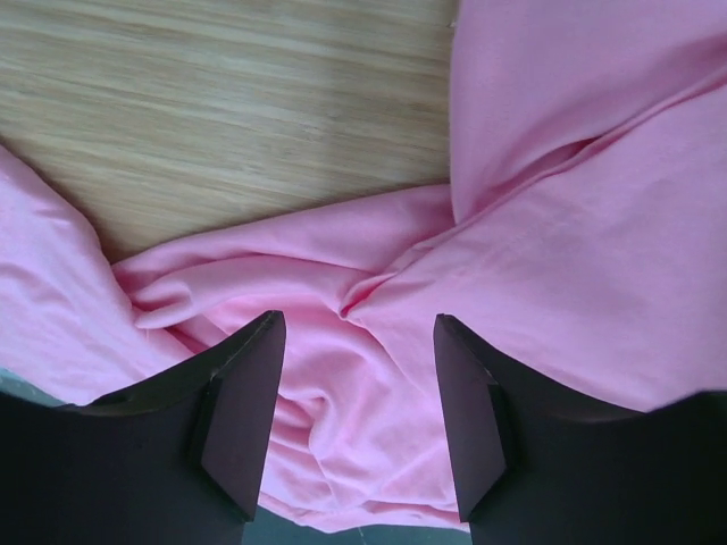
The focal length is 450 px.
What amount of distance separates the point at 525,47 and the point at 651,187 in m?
0.066

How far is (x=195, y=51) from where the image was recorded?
0.180 meters

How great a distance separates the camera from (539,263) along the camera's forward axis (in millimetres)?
171

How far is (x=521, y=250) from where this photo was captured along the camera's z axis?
0.170 metres

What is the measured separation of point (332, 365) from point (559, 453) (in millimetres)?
190

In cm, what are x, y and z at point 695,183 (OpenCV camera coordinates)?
(11.5, -3.1, 15.3)

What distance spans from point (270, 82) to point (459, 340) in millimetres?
131

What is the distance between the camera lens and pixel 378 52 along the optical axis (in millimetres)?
168

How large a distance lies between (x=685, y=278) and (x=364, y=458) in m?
0.183

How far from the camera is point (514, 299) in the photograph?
0.180 meters

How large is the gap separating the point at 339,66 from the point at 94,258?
15.7 cm

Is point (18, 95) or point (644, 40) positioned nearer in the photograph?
point (644, 40)

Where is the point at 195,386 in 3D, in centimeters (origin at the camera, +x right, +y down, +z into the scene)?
(-3.2, 2.2, 8.3)

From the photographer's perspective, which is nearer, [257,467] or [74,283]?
[257,467]

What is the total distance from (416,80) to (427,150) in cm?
2.8

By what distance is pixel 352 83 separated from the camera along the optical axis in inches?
6.91

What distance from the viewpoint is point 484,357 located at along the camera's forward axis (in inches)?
4.09

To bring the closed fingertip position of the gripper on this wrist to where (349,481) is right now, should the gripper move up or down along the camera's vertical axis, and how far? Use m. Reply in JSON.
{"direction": "down", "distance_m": 0.107}

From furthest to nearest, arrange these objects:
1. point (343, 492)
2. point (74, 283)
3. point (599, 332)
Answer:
point (343, 492)
point (74, 283)
point (599, 332)

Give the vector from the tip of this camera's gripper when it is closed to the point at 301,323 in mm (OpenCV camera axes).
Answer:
(-30, 8, 81)

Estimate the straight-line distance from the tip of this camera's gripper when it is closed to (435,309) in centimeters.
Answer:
5.6

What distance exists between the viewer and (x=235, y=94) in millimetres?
187

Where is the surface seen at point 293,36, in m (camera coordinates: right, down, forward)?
(-0.028, -0.091, 0.170)

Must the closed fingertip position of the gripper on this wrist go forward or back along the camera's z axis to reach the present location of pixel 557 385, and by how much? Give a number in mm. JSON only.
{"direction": "back", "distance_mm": 61}

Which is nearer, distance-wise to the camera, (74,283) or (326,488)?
(74,283)

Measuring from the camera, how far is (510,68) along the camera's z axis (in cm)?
15.5

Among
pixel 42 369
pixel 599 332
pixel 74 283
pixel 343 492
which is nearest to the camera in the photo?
pixel 599 332
